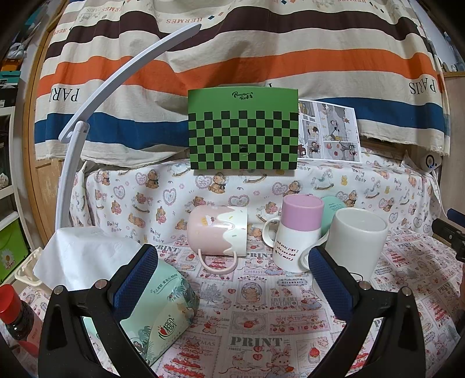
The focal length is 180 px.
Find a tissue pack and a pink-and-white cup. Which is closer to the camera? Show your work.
Tissue pack: pixel (163, 314), depth ~ 14.0 cm
Pink-and-white cup: pixel (216, 233), depth ~ 25.6 cm
Depths: 14.0 < 25.6
Answer: tissue pack
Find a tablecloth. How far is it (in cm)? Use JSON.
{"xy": [261, 314], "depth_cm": 17.5}
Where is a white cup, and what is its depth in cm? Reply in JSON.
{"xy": [356, 241], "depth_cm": 14.6}
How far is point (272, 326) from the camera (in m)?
0.156
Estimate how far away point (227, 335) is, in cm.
14.7
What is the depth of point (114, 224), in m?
0.351
